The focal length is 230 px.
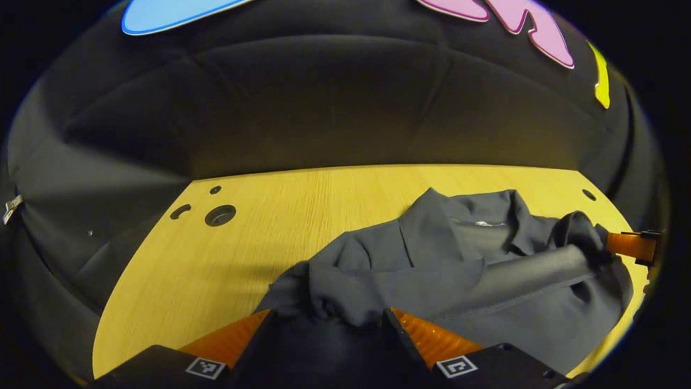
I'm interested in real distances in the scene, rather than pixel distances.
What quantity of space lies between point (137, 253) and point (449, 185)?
56.3cm

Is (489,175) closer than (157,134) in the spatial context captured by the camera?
No

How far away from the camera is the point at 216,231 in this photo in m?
0.287

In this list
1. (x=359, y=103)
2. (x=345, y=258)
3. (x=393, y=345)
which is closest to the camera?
(x=393, y=345)

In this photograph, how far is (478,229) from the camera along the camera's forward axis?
0.879 ft

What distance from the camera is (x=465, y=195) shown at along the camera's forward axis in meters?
0.321

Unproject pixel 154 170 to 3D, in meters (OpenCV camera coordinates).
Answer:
(-0.397, -0.071, 0.346)

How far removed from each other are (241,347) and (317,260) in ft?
0.514

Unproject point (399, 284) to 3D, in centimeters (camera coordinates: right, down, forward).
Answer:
(5.1, 9.2, 18.7)

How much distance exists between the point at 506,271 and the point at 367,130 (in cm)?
30.8

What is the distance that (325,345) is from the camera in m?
0.142

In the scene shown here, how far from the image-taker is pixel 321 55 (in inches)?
9.48

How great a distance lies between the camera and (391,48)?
0.238 m

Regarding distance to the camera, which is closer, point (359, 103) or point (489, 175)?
point (359, 103)

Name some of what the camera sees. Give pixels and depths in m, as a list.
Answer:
- black cloth wall (329, 97): 0.301 m
- garment (442, 266): 0.210 m

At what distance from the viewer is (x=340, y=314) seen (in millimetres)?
165

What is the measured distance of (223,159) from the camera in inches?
14.90

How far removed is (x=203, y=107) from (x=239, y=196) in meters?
0.187
